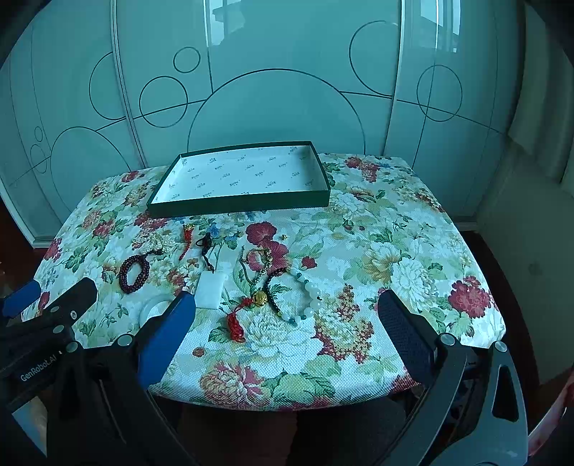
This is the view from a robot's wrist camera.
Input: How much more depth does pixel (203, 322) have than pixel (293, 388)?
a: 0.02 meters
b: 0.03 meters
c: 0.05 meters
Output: c
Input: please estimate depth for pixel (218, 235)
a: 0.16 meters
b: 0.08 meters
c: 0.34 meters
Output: c
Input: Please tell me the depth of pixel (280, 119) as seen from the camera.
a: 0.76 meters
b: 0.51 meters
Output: b
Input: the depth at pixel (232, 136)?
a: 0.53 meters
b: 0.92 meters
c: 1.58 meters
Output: a
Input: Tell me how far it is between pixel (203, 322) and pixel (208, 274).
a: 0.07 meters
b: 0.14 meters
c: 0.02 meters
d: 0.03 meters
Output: a
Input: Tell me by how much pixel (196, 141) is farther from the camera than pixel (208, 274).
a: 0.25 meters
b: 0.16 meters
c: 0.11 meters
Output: a
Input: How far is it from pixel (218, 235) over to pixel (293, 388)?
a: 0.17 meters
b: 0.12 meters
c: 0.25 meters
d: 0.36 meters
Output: c
